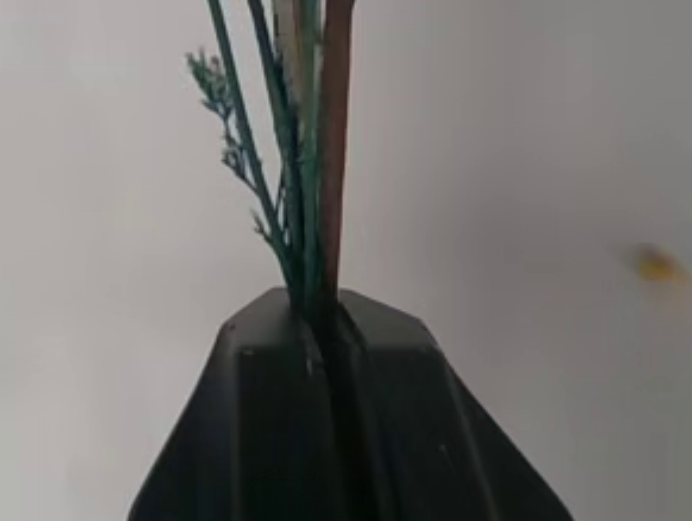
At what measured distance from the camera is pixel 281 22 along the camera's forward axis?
95 mm

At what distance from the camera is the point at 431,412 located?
0.075 metres

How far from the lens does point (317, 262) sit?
0.318 feet

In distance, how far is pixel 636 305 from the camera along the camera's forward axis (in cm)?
16.8

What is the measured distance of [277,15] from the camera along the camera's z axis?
0.313 feet

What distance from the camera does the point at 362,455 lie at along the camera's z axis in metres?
0.073

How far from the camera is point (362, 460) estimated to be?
2.86 inches
